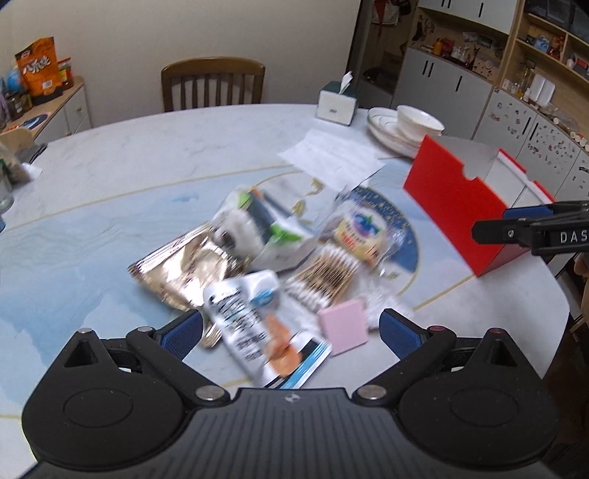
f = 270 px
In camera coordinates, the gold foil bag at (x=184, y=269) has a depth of 23.5 cm.
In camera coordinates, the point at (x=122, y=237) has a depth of 29.3 cm.
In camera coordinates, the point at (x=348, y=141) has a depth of 54.1 cm.
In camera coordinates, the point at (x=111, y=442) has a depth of 3.6 cm.
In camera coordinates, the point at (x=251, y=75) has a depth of 105.2 cm.
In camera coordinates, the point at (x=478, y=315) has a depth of 28.3 cm.
